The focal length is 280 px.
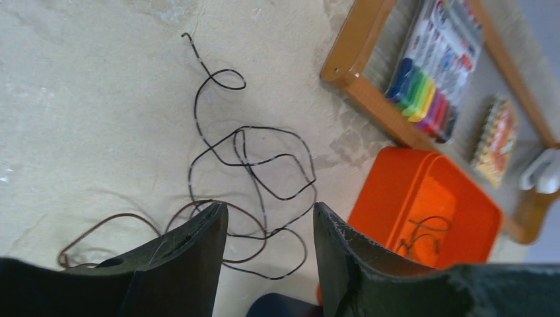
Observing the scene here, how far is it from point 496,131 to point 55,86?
45.1 centimetres

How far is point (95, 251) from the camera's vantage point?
0.181 metres

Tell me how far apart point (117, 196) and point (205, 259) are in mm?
112

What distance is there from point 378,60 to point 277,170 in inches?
5.48

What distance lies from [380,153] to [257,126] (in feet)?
0.475

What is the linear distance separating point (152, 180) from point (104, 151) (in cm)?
3.4

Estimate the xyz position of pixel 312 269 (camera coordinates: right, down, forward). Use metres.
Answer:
(0.027, 0.106, 0.277)

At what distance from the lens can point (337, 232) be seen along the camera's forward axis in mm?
99

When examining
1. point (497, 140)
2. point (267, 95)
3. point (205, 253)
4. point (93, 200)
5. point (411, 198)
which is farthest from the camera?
point (497, 140)

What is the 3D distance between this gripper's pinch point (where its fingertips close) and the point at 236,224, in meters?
0.090

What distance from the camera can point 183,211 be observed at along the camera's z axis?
0.675ft

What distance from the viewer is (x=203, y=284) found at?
0.335 feet

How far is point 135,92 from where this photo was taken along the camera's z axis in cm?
17.9

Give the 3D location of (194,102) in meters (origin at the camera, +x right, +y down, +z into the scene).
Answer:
(-0.063, -0.041, 0.198)

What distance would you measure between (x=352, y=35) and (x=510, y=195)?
1.420 ft

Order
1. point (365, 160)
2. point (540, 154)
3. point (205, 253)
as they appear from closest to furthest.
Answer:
point (205, 253) → point (365, 160) → point (540, 154)

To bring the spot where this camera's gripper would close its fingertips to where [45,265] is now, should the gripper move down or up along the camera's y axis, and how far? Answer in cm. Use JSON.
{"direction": "down", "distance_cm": 3.8}

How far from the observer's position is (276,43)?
22.3 cm

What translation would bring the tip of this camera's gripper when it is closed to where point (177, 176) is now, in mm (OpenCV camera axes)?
(-68, -14, 52)

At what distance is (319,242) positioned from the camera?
0.405 feet

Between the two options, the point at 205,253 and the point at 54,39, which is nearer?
the point at 205,253

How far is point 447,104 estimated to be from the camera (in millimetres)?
287

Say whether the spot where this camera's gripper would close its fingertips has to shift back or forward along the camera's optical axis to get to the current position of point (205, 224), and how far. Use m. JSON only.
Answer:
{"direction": "back", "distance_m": 0.042}

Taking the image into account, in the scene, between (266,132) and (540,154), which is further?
(540,154)

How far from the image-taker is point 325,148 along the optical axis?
0.862 feet

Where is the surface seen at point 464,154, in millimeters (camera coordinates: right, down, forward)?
(232, -9, 361)
